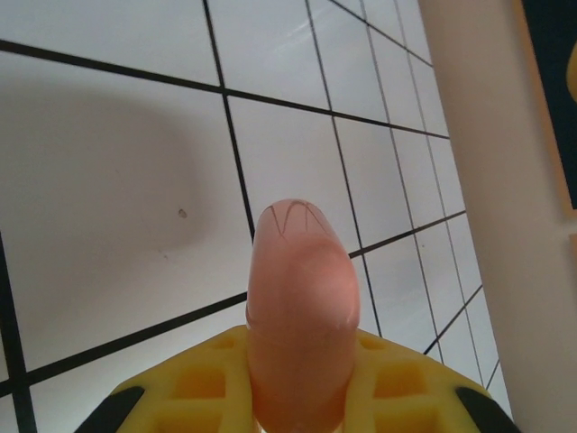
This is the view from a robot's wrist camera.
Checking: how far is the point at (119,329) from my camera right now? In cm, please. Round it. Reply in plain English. Measured from the camera, the point at (119,329) is 12 cm away.
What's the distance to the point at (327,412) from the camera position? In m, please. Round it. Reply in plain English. In camera coordinates, the point at (327,412) has a depth of 0.07 m.
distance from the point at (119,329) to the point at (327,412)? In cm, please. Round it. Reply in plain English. A string stretched from the point at (119,329) to the point at (327,412) would measure 8 cm.
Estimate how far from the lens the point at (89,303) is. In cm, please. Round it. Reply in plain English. The point at (89,303) lies at roughly 12 cm from the camera.
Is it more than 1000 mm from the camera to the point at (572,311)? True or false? False
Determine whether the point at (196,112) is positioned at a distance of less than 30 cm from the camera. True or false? True
